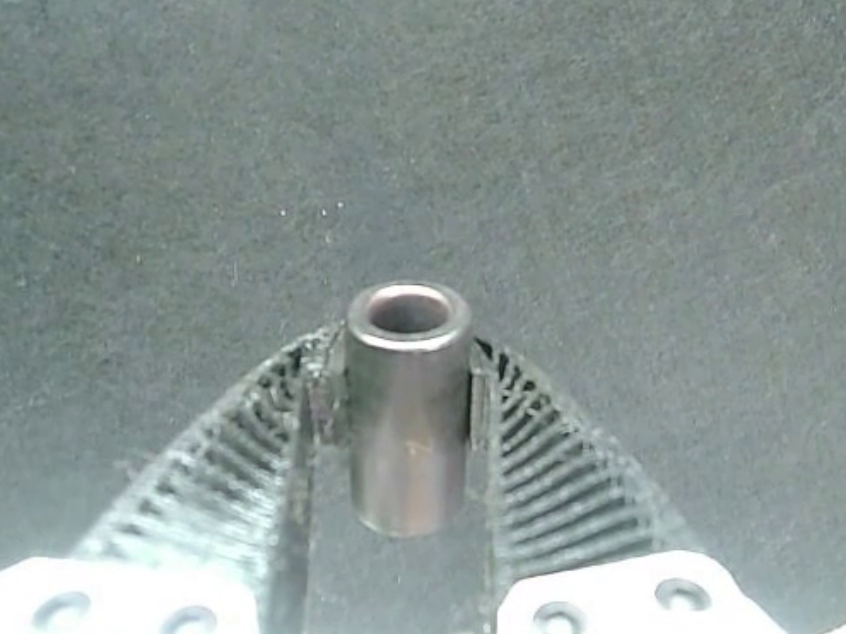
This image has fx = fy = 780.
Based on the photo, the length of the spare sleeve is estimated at 42 mm.
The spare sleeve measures 20 mm across.
